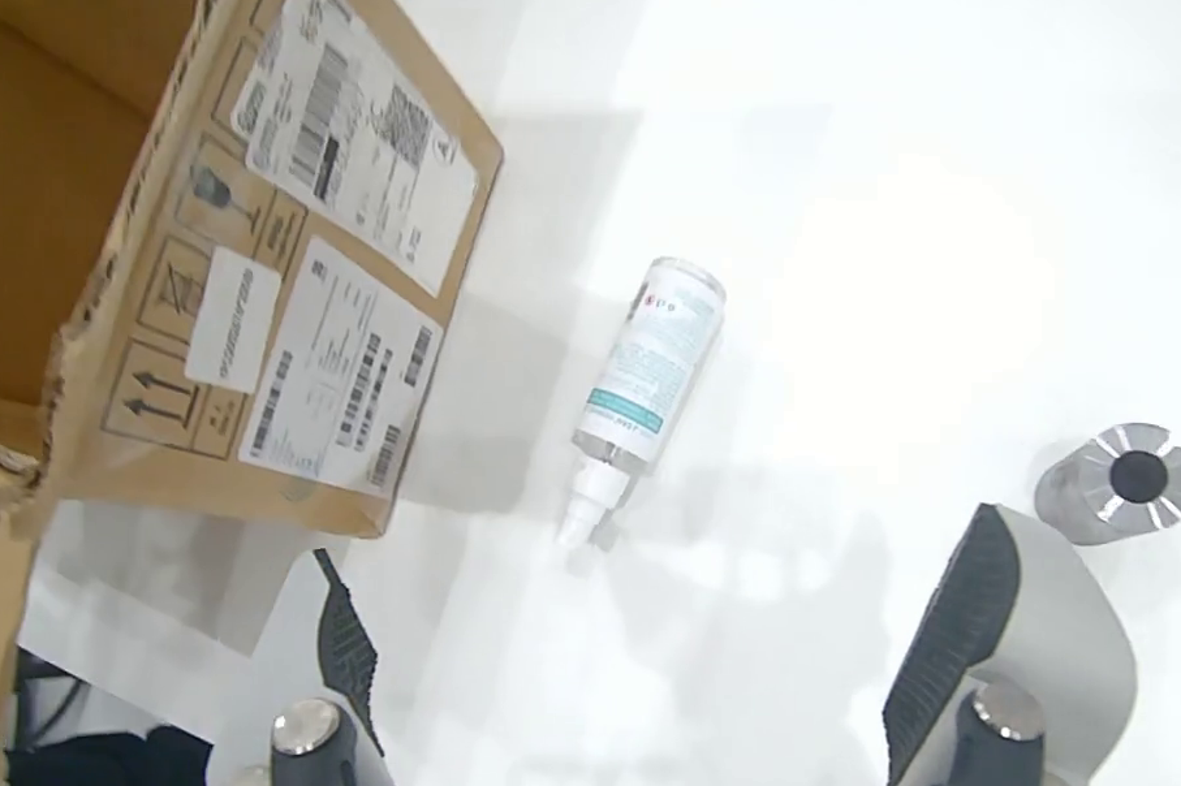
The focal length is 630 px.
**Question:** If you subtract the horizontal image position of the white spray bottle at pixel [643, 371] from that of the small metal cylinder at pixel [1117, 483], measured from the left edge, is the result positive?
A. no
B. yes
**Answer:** B

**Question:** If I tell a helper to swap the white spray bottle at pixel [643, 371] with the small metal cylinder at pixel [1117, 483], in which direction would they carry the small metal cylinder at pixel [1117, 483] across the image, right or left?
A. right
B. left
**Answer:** B

